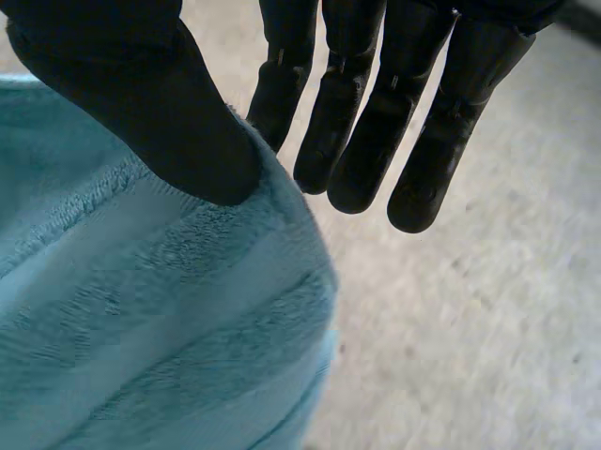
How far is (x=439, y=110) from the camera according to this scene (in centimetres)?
11.8

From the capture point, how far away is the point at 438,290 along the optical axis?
0.609 m

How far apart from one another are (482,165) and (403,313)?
0.375 metres

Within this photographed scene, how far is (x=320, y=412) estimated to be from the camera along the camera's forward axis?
1.646 ft

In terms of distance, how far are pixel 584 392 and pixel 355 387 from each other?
1.245 ft

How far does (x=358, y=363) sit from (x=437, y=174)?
476 millimetres

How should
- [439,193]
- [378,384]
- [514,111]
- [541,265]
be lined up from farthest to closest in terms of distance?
[514,111]
[541,265]
[378,384]
[439,193]

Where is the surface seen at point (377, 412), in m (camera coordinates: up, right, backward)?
(-0.265, 0.111, -0.512)

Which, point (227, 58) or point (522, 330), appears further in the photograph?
point (227, 58)

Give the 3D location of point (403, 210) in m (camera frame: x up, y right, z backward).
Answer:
(0.004, 0.034, -0.119)

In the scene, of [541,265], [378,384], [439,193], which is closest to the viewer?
[439,193]

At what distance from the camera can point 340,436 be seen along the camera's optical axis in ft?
1.614

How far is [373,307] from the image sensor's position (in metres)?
0.576

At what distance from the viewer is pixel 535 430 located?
1.776ft

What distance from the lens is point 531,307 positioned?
0.630 meters

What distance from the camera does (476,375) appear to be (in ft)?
1.839

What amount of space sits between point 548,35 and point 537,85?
23.1 centimetres

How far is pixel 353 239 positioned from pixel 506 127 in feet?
1.570

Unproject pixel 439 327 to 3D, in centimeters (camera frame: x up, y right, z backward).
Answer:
(-16.7, 22.5, -58.2)

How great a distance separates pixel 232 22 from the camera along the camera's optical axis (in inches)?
31.99

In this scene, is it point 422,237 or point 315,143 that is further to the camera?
point 422,237

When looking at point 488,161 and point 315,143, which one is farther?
point 488,161

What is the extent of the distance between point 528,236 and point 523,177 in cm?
13.8
